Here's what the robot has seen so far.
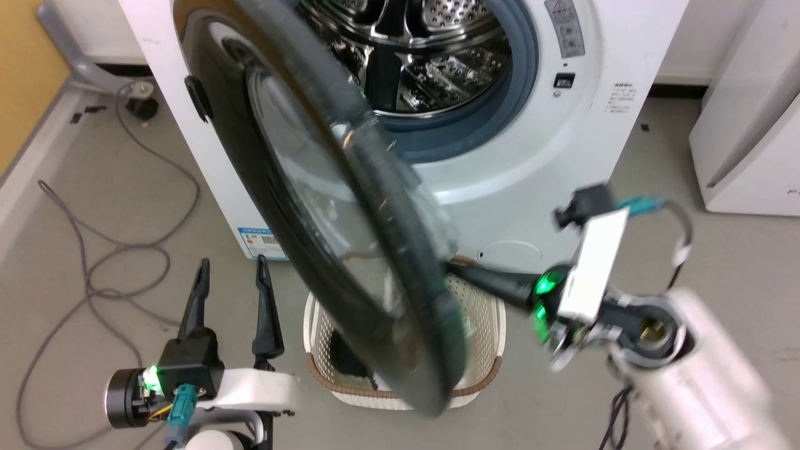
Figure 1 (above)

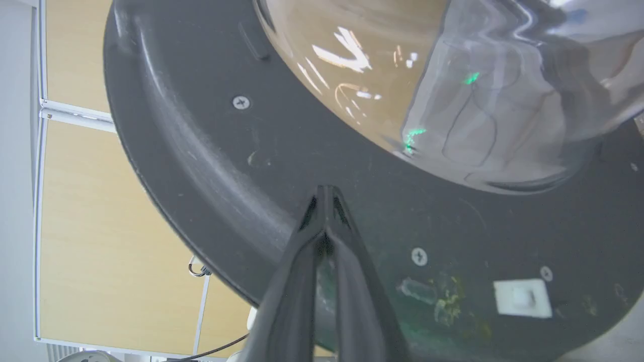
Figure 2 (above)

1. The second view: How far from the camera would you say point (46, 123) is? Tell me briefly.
60.7 cm from the camera.
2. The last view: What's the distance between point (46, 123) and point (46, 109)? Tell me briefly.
Best guess: 3.5 cm.
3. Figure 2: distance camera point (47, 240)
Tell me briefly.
About 66.1 cm.
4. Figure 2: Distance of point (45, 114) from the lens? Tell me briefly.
It's roughly 60.5 cm from the lens.
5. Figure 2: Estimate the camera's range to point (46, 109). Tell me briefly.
Approximately 60.4 cm.
